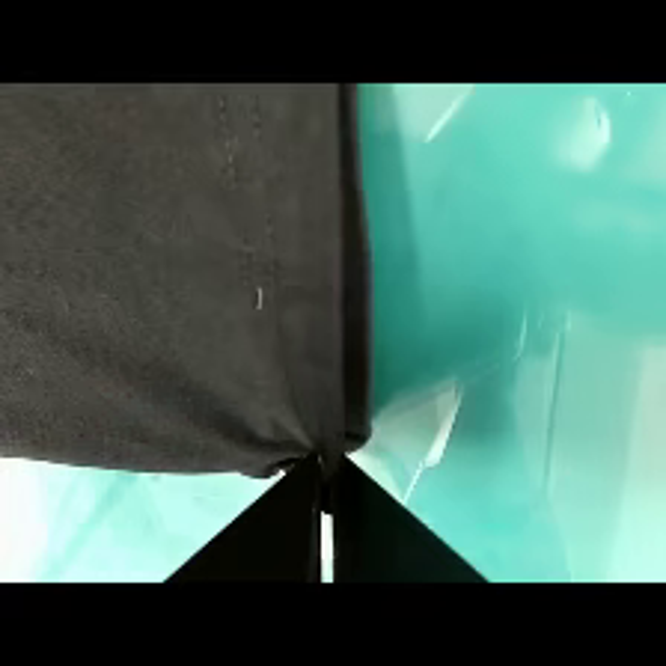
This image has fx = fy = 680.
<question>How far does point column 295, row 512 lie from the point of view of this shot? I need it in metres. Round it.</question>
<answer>0.13 m</answer>
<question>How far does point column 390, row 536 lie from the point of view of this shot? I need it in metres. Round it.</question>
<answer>0.12 m</answer>
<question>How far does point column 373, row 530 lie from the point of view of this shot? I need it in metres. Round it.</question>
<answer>0.12 m</answer>
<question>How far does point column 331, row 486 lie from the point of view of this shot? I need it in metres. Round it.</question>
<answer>0.15 m</answer>
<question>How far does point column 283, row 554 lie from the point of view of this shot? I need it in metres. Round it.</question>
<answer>0.11 m</answer>
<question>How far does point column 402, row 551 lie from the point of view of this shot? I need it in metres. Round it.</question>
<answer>0.11 m</answer>
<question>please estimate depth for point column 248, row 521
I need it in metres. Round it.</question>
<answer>0.12 m</answer>
